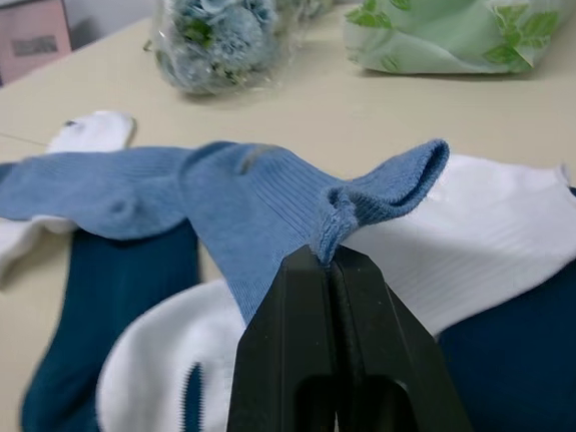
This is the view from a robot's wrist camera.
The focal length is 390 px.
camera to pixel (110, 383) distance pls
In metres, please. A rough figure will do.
0.14 metres, roughly.
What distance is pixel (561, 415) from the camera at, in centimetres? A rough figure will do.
I'd estimate 12 centimetres.
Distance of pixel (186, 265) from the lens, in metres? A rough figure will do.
About 0.20 metres.
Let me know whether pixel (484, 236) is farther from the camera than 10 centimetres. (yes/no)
yes
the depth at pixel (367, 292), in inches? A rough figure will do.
Somewhere near 3 inches.
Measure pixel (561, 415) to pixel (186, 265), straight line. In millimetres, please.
About 163 millimetres, straight-line.
